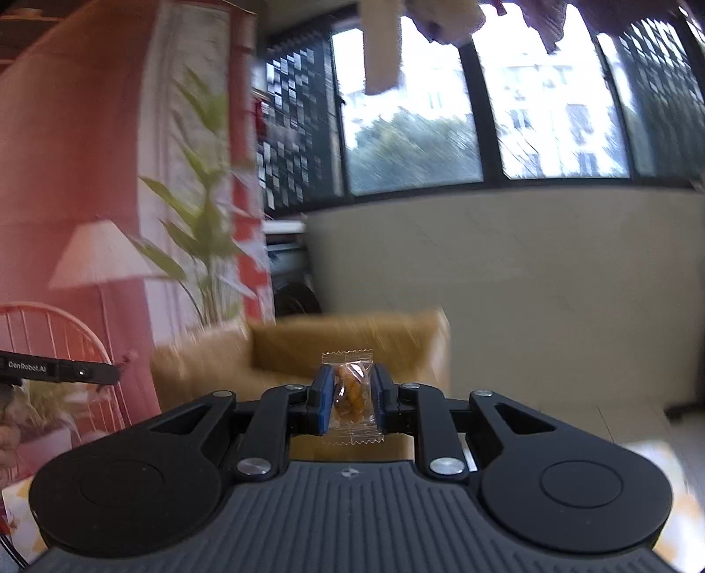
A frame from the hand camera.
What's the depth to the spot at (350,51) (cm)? 146.7 cm.
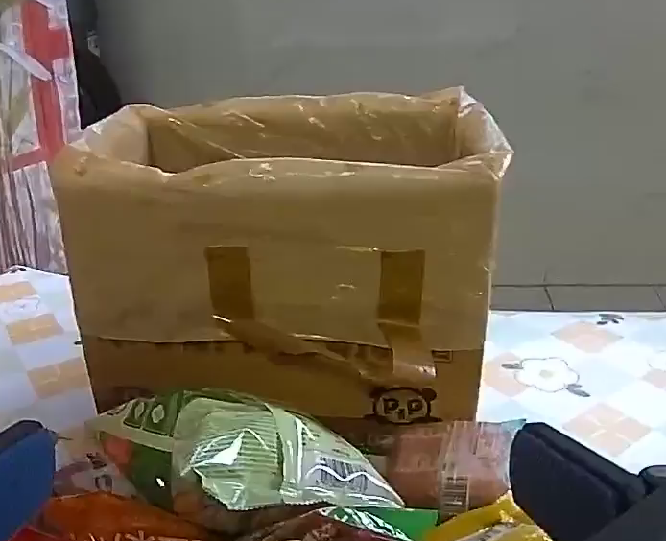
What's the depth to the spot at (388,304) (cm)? 45.8 cm.
